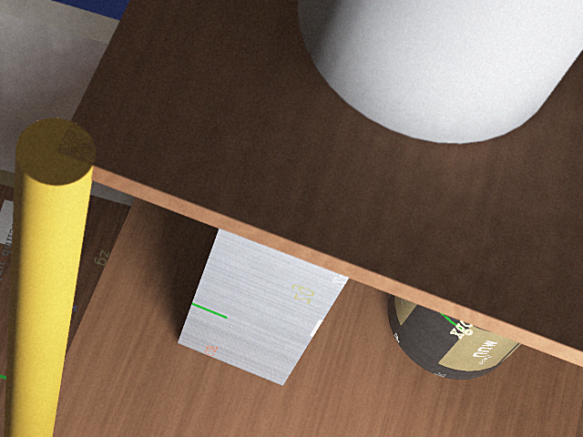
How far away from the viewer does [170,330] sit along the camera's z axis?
0.615 meters

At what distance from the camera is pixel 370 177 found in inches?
14.12

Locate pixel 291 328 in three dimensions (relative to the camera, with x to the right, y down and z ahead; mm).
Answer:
(0, 49, 557)

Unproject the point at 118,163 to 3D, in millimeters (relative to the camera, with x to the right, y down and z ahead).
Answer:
(-48, -15, 343)

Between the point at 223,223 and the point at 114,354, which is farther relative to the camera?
the point at 114,354

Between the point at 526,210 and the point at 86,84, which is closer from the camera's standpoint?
the point at 526,210

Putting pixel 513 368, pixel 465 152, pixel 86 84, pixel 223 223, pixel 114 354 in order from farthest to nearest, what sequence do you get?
1. pixel 86 84
2. pixel 513 368
3. pixel 114 354
4. pixel 465 152
5. pixel 223 223

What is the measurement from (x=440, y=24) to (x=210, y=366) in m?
0.323

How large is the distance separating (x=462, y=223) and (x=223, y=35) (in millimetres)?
91

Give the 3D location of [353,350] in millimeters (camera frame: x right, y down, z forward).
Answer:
(32, 68, 632)

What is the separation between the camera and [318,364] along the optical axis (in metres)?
0.624

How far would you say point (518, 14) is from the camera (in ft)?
1.031

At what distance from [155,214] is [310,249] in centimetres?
30.9

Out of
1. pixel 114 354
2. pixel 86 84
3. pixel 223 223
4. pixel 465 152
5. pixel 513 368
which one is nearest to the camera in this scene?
pixel 223 223

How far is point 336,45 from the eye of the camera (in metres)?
0.358

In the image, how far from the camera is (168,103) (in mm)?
355

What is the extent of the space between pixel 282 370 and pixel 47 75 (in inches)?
12.71

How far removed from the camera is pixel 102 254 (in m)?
0.932

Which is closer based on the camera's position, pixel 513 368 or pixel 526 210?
pixel 526 210

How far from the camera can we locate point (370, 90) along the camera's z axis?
358mm

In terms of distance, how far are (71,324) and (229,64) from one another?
1.860ft

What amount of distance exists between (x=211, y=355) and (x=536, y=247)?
28.1 centimetres

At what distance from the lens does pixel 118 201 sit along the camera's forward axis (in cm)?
95.4
